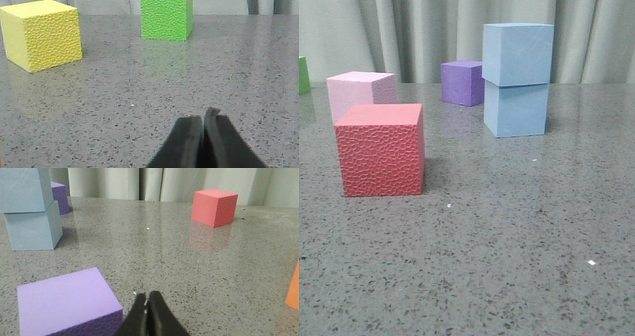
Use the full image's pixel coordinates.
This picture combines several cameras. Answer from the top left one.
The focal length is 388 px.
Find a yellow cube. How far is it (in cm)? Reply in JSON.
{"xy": [40, 33], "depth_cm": 40.4}
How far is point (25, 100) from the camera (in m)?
0.350
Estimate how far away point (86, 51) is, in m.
0.471
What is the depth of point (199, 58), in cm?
45.1
